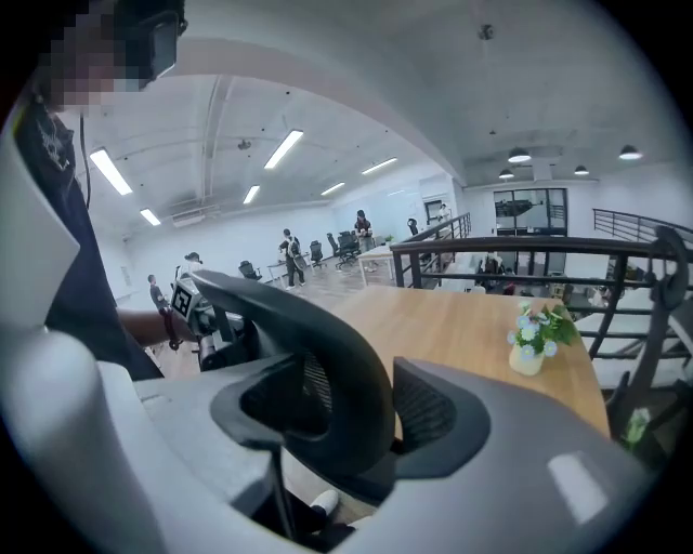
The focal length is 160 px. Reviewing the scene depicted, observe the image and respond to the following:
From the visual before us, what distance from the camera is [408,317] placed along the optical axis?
2.475 ft

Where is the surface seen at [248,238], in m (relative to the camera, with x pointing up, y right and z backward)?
(1.367, -3.482, -5.239)

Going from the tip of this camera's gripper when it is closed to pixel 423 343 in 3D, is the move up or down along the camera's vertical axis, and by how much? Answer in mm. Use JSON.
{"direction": "down", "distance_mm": 202}

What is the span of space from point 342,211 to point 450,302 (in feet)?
19.462

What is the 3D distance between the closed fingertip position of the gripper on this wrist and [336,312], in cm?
89.9

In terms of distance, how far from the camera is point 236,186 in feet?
14.572

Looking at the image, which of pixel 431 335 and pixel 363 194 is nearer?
pixel 431 335

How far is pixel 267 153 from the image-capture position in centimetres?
333.2

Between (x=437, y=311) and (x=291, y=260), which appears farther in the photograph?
(x=291, y=260)

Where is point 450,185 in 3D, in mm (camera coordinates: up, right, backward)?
(2726, 3108, -4016)

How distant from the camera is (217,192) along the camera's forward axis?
4.121m

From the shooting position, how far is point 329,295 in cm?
341.0

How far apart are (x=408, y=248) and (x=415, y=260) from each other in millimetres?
106

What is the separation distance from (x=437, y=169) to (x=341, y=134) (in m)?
2.990

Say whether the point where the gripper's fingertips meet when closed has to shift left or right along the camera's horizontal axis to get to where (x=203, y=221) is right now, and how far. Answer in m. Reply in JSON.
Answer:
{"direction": "left", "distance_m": 4.712}

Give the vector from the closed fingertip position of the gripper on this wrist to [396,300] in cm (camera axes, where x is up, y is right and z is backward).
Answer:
(-8.7, 30.8, -84.4)

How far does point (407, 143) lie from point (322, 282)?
16.372ft

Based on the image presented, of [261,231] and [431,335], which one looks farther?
[261,231]

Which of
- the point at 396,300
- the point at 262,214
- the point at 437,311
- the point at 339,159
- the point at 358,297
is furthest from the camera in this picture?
the point at 262,214

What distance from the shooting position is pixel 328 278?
15.196ft

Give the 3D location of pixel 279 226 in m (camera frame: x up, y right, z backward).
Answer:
(1.919, -2.536, -5.840)

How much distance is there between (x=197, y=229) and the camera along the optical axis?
4.142m

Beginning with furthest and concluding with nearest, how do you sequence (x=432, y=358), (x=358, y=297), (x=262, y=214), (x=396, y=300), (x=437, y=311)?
(x=262, y=214)
(x=358, y=297)
(x=396, y=300)
(x=437, y=311)
(x=432, y=358)

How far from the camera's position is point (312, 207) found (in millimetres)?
6223

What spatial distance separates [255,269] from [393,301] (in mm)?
5809

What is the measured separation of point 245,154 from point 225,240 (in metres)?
2.975

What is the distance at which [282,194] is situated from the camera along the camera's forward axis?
5606mm
